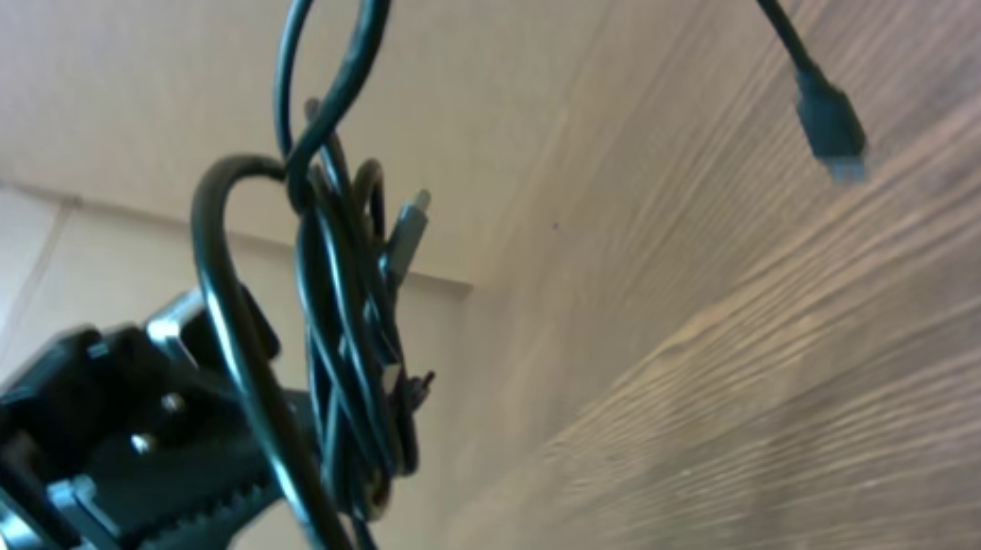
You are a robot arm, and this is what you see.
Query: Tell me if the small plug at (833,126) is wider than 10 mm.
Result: Yep.
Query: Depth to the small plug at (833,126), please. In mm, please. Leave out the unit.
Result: 286
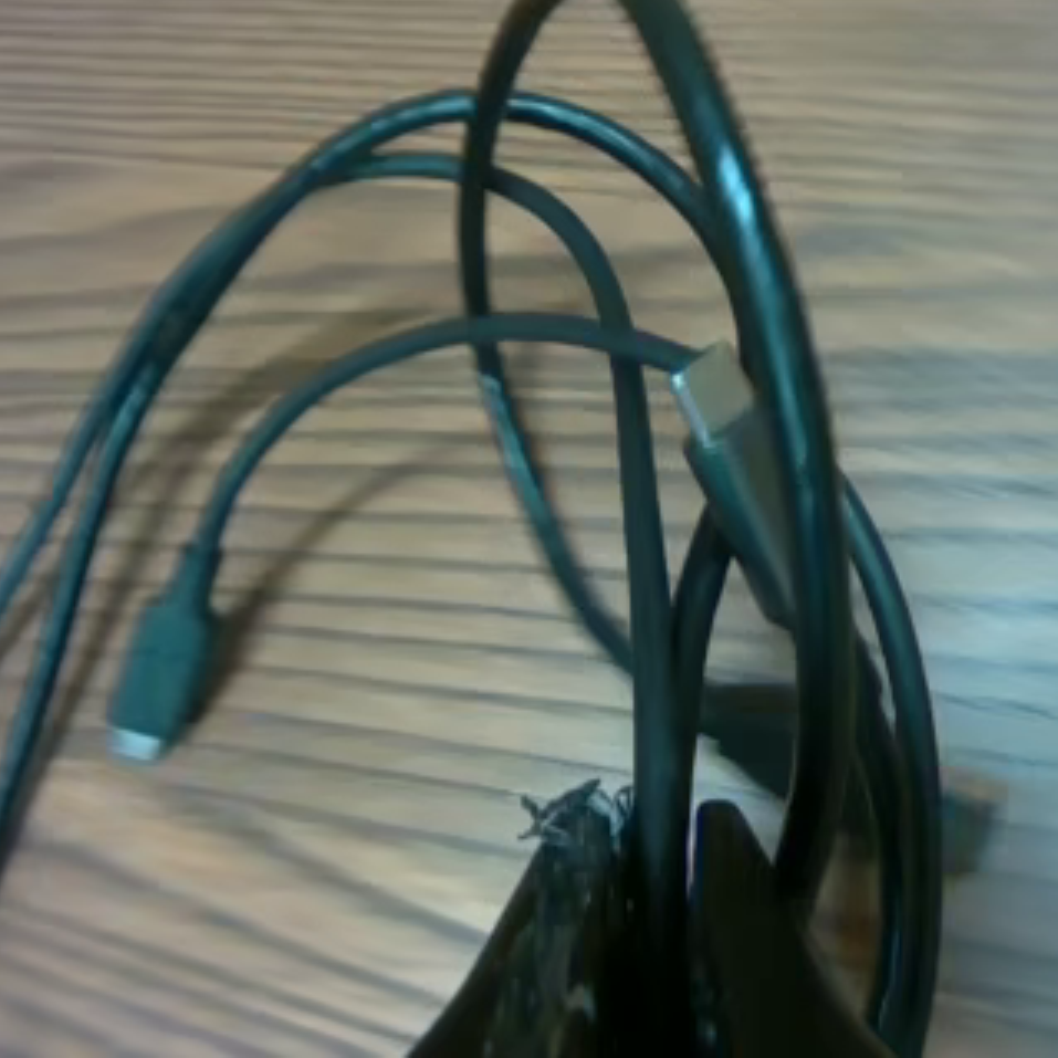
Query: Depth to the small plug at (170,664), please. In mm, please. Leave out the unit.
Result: 179
